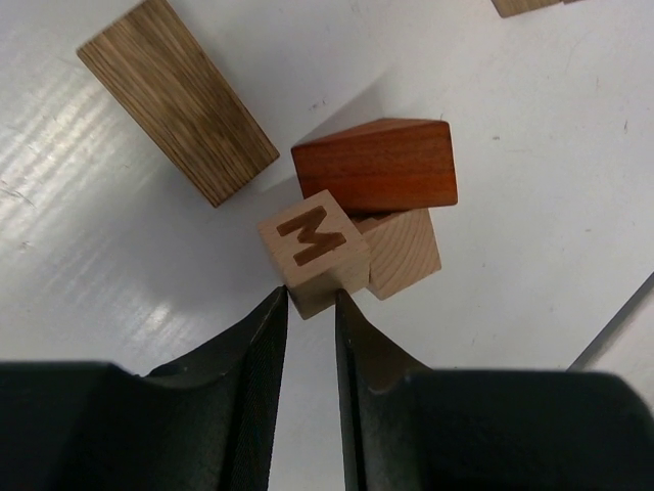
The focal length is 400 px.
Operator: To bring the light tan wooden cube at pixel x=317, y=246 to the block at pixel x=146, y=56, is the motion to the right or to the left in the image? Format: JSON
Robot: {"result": "left"}
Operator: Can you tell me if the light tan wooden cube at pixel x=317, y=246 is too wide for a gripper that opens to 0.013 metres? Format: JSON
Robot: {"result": true}
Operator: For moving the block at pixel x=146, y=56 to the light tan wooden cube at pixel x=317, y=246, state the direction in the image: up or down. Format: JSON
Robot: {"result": "down"}
